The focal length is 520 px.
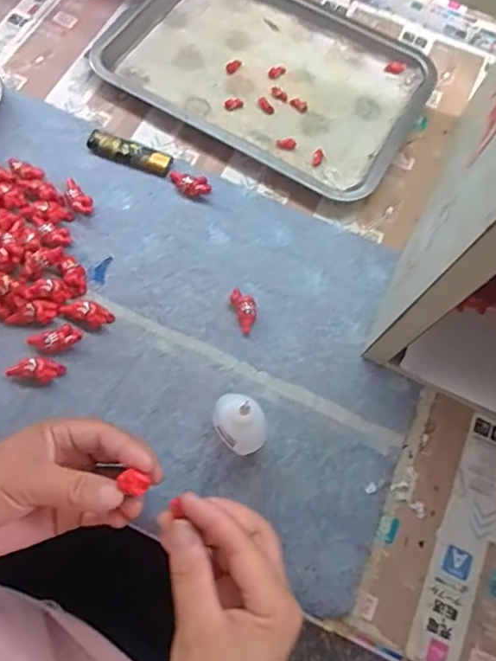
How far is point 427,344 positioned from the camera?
0.44 meters

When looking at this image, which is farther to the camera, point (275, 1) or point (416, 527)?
point (275, 1)

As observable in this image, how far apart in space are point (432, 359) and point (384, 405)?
0.193 ft

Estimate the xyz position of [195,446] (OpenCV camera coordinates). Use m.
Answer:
(-0.041, 0.091, 0.407)

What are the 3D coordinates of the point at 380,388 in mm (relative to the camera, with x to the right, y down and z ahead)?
(110, 48, 432)

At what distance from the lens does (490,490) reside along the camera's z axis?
414 mm

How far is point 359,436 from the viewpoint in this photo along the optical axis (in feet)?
1.38

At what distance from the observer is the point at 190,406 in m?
0.42

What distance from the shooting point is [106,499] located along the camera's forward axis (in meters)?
0.31

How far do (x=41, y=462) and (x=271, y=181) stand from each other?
31.8cm

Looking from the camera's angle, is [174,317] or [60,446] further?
[174,317]

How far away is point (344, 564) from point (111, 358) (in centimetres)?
23.8

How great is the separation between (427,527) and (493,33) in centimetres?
53.4

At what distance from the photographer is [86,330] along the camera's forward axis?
427 mm

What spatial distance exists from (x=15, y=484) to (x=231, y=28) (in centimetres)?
49.3

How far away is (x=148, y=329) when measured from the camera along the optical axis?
1.426 ft

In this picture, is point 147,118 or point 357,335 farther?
point 147,118

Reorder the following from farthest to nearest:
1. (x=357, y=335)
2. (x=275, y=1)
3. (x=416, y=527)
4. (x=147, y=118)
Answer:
(x=275, y=1)
(x=147, y=118)
(x=357, y=335)
(x=416, y=527)

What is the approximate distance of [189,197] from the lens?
473 millimetres

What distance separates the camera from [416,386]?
1.427 feet

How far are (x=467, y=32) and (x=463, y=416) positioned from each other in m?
0.43

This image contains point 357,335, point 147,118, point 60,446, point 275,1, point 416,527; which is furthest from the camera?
point 275,1

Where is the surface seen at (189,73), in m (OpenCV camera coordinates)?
(-0.060, -0.264, 0.521)
